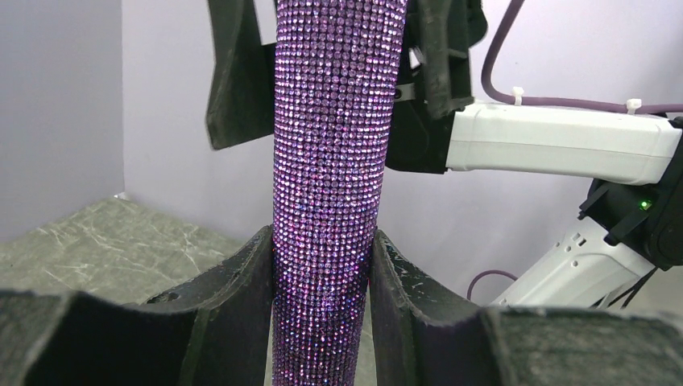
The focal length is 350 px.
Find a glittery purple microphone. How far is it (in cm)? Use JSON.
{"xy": [340, 35], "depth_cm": 9.6}
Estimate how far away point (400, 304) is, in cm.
7.3
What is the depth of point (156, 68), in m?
0.687
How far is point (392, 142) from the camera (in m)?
0.263
